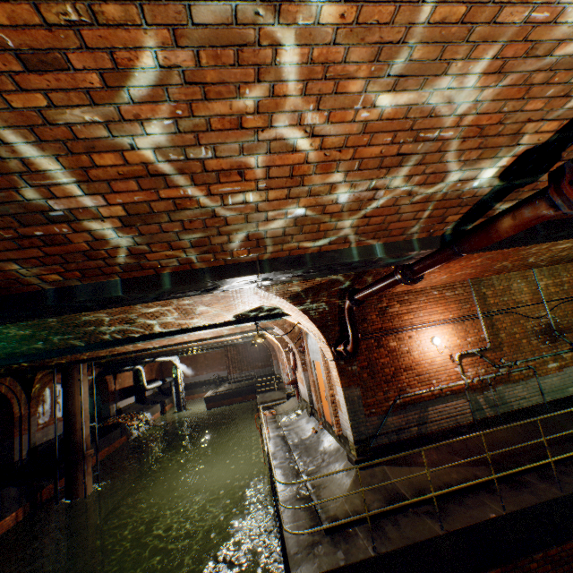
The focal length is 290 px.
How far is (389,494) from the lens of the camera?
603 cm

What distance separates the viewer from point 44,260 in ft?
7.08

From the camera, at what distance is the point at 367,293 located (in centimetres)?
505

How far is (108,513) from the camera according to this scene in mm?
16953

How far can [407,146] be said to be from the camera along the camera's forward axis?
1862mm

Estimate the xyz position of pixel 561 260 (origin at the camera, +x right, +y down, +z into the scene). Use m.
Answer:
(8.42, -0.81, 8.76)

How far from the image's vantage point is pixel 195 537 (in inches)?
578

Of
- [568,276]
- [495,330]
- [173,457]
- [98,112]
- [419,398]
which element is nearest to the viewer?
[98,112]

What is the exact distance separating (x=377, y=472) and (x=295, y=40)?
313 inches

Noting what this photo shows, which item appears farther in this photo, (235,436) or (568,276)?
(235,436)

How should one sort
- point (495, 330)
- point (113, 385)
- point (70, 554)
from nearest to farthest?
point (495, 330) < point (70, 554) < point (113, 385)

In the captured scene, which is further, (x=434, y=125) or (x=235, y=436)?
(x=235, y=436)

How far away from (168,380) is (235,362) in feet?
26.2

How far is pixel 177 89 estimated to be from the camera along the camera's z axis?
49.0 inches

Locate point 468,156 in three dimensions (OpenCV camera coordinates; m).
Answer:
(1.32, -0.94, 2.07)

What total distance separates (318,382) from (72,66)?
10.5m

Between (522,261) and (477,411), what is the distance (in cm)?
436

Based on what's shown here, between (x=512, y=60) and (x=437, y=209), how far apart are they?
4.29 ft

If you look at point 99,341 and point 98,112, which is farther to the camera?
point 99,341

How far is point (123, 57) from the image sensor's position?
109 cm

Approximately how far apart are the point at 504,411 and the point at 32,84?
10.6 meters

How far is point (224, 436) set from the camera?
89.9ft

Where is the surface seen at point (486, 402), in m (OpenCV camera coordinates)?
(5.48, 3.18, 7.85)
